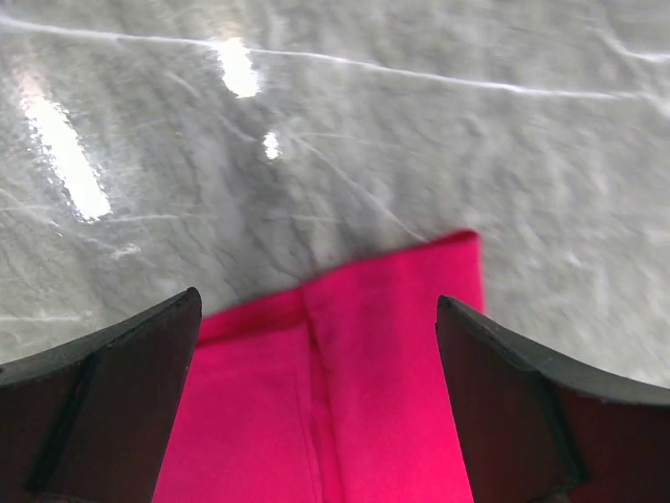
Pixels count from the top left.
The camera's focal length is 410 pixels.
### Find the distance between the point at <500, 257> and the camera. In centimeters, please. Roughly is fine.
24 centimeters

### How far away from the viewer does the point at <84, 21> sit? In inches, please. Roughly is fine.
6 inches

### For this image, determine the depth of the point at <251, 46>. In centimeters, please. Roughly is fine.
18 centimeters

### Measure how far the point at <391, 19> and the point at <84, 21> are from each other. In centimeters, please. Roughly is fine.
13 centimeters

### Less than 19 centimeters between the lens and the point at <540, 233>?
no

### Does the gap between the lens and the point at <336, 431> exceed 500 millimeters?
no

